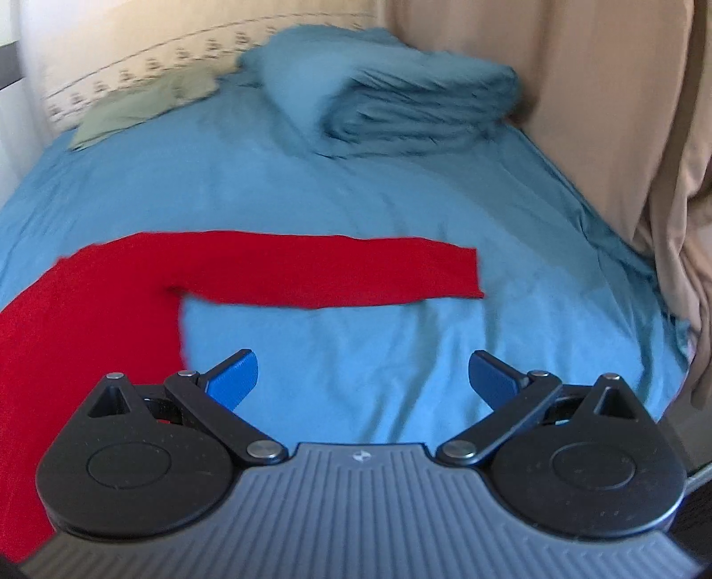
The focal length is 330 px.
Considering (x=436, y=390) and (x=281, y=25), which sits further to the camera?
(x=281, y=25)

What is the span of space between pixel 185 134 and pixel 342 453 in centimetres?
102.1

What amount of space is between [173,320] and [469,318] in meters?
0.365

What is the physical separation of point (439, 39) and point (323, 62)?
0.441 m

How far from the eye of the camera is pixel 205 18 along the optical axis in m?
1.030

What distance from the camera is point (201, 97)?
99.2 centimetres

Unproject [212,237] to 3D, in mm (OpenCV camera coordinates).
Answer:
(-230, -69, 478)

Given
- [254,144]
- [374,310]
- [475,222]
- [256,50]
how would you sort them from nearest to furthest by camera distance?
[374,310], [475,222], [254,144], [256,50]

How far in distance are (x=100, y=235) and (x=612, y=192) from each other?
100.0 cm

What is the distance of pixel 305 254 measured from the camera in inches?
17.45

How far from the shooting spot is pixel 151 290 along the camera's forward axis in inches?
15.87

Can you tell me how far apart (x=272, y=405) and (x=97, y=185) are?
831 millimetres

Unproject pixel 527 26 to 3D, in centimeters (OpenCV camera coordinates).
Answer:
(36.2, -55.5, 49.3)

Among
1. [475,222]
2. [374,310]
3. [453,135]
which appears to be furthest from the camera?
[453,135]

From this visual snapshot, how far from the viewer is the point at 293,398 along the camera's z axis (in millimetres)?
311

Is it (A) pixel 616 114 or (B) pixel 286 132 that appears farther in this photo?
(B) pixel 286 132

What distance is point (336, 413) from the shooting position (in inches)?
11.81

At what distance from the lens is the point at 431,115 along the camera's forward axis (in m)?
0.553

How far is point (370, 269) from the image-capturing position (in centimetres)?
41.9

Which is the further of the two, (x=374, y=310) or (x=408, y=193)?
(x=408, y=193)

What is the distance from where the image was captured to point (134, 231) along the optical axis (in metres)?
0.510

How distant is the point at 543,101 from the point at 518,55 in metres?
0.122

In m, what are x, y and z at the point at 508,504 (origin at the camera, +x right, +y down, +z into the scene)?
(0.025, 0.037, 0.042)
